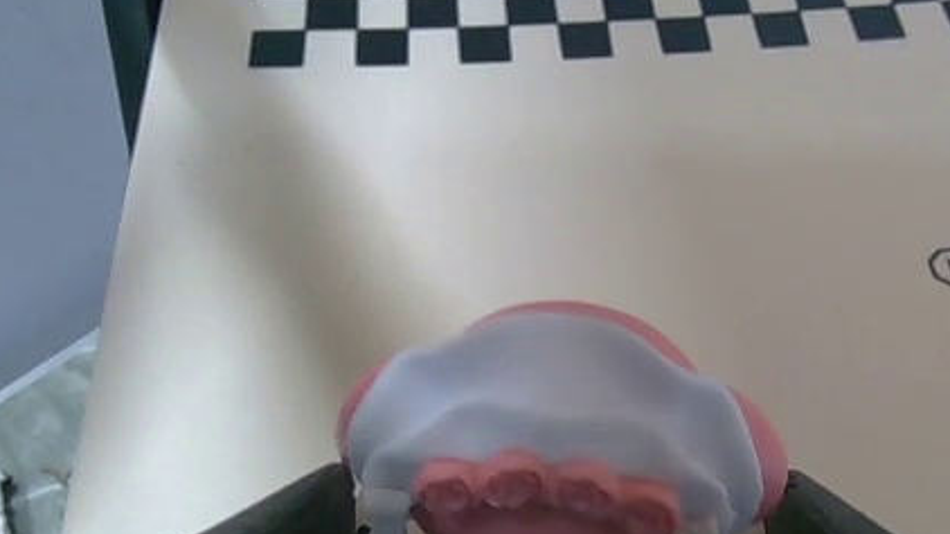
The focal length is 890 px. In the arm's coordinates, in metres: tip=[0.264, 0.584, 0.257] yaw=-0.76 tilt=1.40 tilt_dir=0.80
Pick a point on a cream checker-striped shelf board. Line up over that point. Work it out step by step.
Cream checker-striped shelf board: pixel (798, 116)
Going straight down, the gripper lands at: (557, 490)
Error right in the picture ~ 0.053 m
Error up in the picture ~ 0.096 m
Picture right, in the arm's axes = (cos(yaw), sin(yaw)) = (cos(-0.76), sin(-0.76)) = (0.725, -0.689)
Picture up, in the arm's axes = (-sin(yaw), cos(yaw)) = (0.689, 0.725)
Move = error right * picture right + error up * picture up = 0.053 * (0.725, -0.689) + 0.096 * (0.689, 0.725) = (0.105, 0.033) m
Goal = tip + move = (0.264, 0.584) + (0.105, 0.033) = (0.369, 0.617) m
Length of the move = sqrt(0.105**2 + 0.033**2) = 0.110 m
Already lined up (within 0.02 m)? 0.110 >= 0.02, so no
